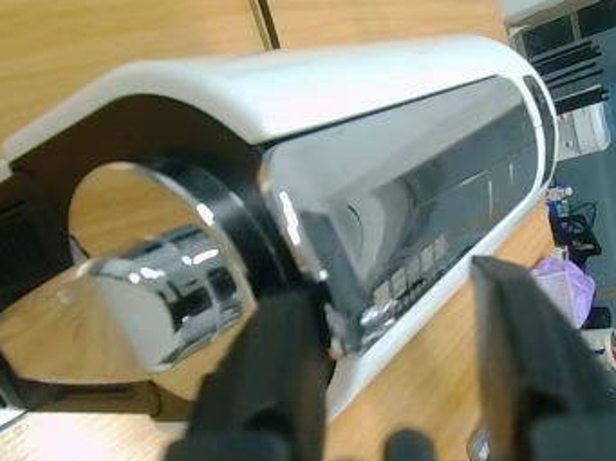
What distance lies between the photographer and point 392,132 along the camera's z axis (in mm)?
147

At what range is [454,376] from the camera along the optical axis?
0.588m

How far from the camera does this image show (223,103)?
123 millimetres

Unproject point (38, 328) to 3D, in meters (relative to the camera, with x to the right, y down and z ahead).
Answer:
(-0.063, 0.024, 0.135)

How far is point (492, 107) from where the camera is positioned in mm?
196

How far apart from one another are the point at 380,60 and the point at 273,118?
0.197 ft

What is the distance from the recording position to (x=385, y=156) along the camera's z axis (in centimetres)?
14.1

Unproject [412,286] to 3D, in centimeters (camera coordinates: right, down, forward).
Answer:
(2.7, 1.4, 13.6)

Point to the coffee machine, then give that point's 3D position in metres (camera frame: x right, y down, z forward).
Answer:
(340, 196), at (0.007, -0.008, 0.124)

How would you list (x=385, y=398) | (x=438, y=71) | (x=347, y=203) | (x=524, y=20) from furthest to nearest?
(x=524, y=20), (x=385, y=398), (x=438, y=71), (x=347, y=203)

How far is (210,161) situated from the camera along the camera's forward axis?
131mm

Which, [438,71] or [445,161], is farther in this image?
[438,71]

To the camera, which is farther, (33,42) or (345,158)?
(33,42)

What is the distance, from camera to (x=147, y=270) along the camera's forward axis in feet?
0.400

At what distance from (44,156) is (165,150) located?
1.91 inches

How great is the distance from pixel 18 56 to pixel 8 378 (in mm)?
162

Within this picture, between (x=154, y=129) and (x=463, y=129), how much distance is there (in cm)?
9.3

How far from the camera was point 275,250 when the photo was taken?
0.125 m
